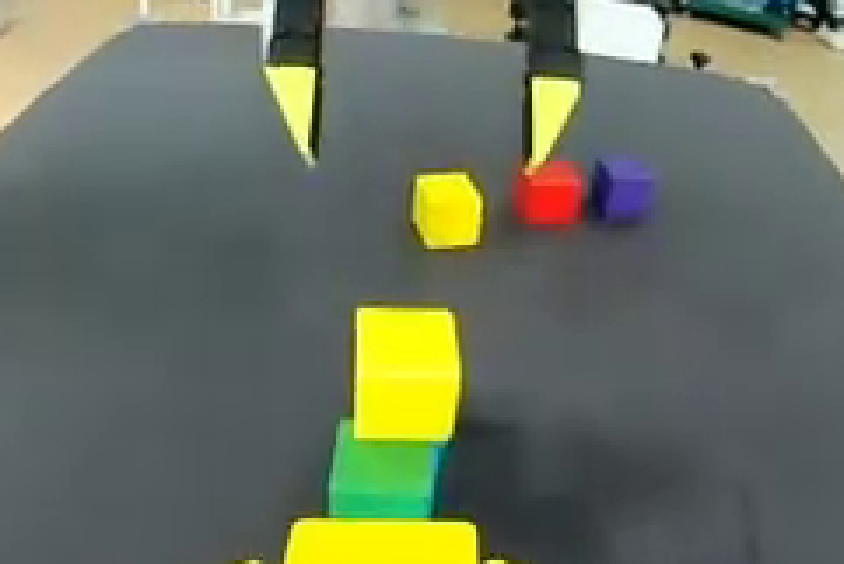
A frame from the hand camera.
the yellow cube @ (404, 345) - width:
3.1 cm
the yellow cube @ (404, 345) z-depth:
22.3 cm
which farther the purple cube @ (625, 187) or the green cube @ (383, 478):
The purple cube
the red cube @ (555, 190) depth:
43.2 cm
